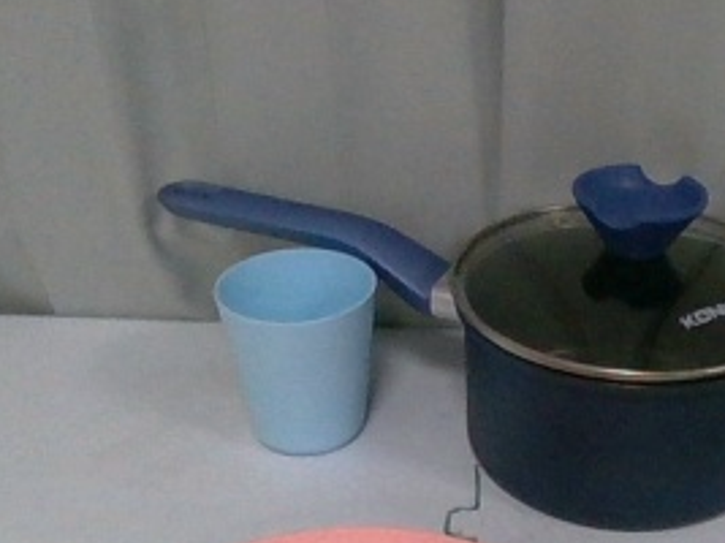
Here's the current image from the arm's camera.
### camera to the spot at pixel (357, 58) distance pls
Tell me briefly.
Its depth is about 0.550m.

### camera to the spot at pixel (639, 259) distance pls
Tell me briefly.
Its depth is about 0.484m.

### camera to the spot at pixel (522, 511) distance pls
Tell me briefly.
Its depth is about 0.498m.

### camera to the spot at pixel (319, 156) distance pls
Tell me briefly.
Its depth is about 0.579m.

